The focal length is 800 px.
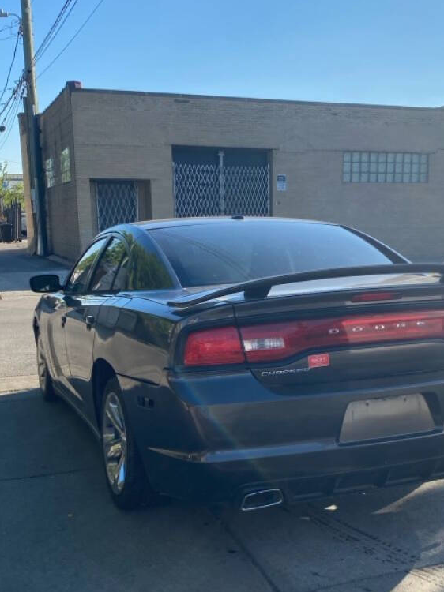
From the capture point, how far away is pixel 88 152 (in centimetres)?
2399

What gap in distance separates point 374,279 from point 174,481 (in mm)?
1370

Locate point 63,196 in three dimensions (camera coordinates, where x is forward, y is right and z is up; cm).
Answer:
(2742, -526, 330)

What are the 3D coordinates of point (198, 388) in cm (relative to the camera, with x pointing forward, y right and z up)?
(344, -10, -40)

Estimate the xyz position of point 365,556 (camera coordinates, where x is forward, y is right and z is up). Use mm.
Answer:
(3784, 697, -1265)

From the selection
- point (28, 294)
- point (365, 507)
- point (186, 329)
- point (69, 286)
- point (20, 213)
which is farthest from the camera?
point (20, 213)

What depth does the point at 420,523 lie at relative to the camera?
4167mm

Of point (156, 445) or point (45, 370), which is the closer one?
point (156, 445)

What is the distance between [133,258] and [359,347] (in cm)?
184

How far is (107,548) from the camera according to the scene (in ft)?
13.1

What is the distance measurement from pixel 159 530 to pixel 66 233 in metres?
23.6

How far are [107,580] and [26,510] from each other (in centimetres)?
108

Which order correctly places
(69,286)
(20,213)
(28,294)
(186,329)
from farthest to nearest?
(20,213), (28,294), (69,286), (186,329)

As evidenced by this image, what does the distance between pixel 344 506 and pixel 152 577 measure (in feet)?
4.20

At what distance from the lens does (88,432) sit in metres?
6.10

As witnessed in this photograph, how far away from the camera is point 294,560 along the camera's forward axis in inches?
148

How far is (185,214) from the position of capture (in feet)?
81.8

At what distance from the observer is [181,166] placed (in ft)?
82.8

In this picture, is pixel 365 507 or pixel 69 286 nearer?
pixel 365 507

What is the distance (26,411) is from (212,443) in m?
3.84

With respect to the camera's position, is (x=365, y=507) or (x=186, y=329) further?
(x=365, y=507)

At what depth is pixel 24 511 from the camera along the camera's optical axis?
14.8 ft

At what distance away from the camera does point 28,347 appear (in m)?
10.2
